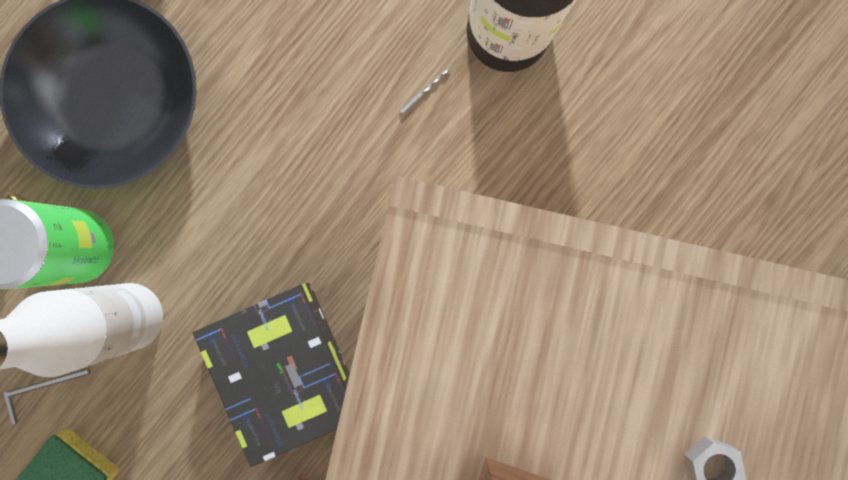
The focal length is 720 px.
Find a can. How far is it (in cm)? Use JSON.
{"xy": [51, 245], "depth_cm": 53.2}
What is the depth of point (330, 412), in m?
0.594
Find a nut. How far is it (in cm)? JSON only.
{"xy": [709, 450], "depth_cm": 28.6}
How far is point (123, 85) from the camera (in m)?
0.643
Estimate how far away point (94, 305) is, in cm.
52.4
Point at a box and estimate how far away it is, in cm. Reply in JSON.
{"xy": [276, 372], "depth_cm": 59.5}
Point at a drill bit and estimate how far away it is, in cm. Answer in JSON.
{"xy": [422, 92], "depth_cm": 64.3}
